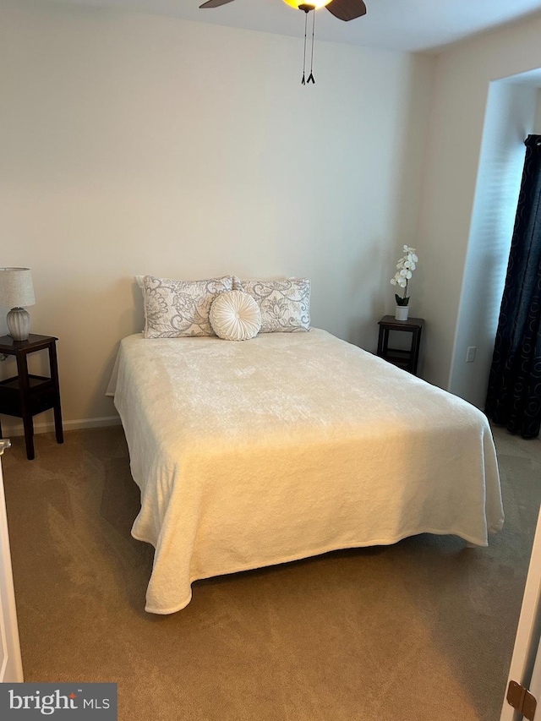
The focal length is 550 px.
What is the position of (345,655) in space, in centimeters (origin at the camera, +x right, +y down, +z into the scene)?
(26, 101, 187)

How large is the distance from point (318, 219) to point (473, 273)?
1143 millimetres

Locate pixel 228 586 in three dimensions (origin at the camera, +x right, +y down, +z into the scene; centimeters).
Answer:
(-17, 91, 220)

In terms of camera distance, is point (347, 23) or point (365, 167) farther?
point (365, 167)

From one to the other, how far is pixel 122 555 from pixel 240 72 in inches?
116

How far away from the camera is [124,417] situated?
2979 millimetres

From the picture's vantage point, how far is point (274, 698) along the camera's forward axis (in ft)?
5.59

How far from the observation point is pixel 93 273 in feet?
11.4

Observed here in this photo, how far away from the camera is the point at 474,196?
3.60 m

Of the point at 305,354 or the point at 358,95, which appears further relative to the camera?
the point at 358,95

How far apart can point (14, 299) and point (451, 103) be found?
311cm

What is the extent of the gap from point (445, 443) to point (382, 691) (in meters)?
0.96

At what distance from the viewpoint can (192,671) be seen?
5.86 ft

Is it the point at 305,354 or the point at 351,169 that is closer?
the point at 305,354

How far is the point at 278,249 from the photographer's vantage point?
386cm

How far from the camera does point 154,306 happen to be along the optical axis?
3.36m

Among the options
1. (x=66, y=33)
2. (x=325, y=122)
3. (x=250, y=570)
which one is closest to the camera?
(x=250, y=570)

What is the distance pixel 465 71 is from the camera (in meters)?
3.59

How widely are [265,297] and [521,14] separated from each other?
2.13 m

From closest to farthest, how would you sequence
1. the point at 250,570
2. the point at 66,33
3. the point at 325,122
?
the point at 250,570 < the point at 66,33 < the point at 325,122

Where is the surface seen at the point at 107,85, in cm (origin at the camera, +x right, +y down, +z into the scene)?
(-97, -164, 326)

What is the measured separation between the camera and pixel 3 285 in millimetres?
2979

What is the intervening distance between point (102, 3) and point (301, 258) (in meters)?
1.93
